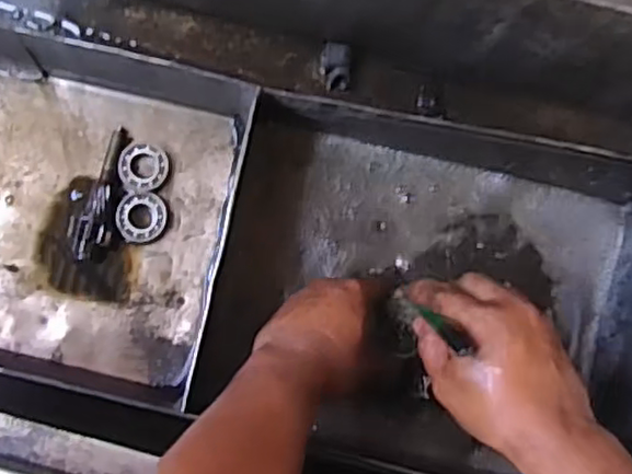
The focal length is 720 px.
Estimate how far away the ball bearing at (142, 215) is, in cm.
66.6
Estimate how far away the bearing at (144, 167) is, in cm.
67.3
